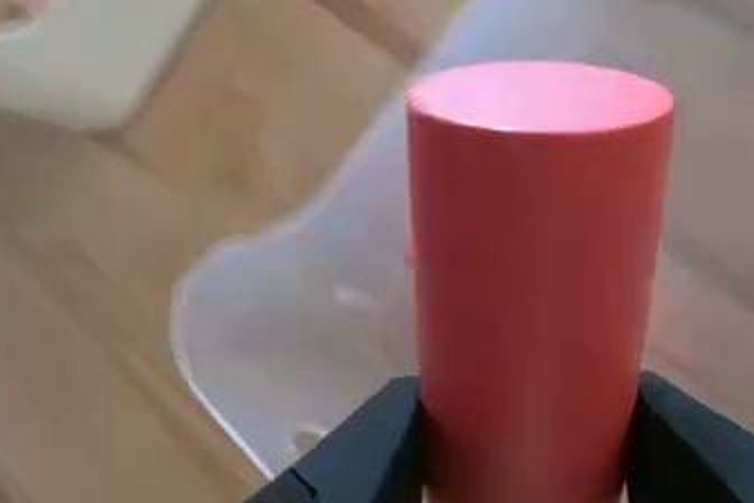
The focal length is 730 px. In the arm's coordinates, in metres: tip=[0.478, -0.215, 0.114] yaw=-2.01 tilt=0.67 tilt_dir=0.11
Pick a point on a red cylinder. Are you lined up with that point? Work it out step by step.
Red cylinder: pixel (537, 133)
Going straight down, the gripper lands at: (524, 406)
Error right in the image ~ 0.014 m
Error up in the image ~ 0.024 m
Image right, in the arm's axes = (cos(yaw), sin(yaw)) = (cos(-2.01), sin(-2.01)) = (-0.425, -0.905)
Image up, in the arm's axes = (-sin(yaw), cos(yaw)) = (0.905, -0.425)
Move = error right * image right + error up * image up = 0.014 * (-0.425, -0.905) + 0.024 * (0.905, -0.425) = (0.016, -0.023) m
Target = tip + move = (0.478, -0.215) + (0.016, -0.023) = (0.494, -0.238) m
Length of the move = sqrt(0.016**2 + (-0.023)**2) = 0.028 m
Lined up (within 0.02 m)? 0.028 >= 0.02, so no
